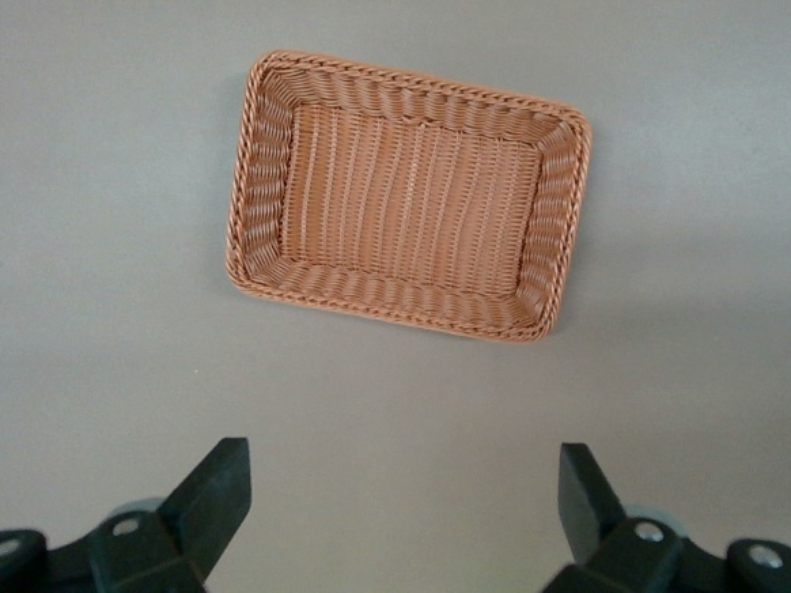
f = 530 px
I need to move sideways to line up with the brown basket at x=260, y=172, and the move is 17 centimetres to the left.
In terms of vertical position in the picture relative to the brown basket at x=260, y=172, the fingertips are further down.
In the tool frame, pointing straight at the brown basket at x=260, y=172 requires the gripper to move up.
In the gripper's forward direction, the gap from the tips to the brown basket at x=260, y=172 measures 39 centimetres.
